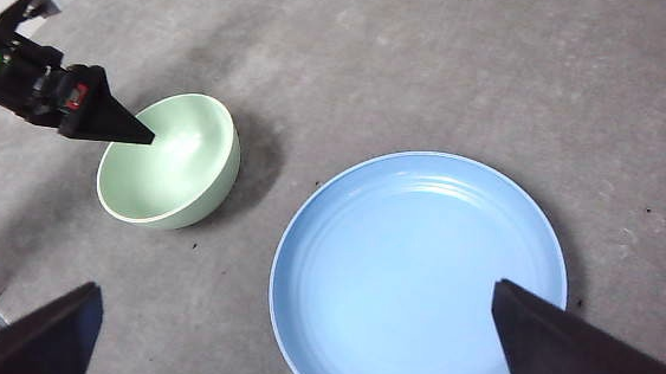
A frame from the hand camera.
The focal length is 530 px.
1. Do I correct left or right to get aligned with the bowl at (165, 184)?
left
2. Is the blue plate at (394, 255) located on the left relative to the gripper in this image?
no
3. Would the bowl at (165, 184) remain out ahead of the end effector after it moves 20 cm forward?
yes
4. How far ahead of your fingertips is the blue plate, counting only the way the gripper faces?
24.4 cm
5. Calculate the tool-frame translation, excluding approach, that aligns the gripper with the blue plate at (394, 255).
right: 7.2 cm; down: 13.1 cm
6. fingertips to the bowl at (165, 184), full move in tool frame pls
left: 12.9 cm; down: 12.9 cm; forward: 37.6 cm
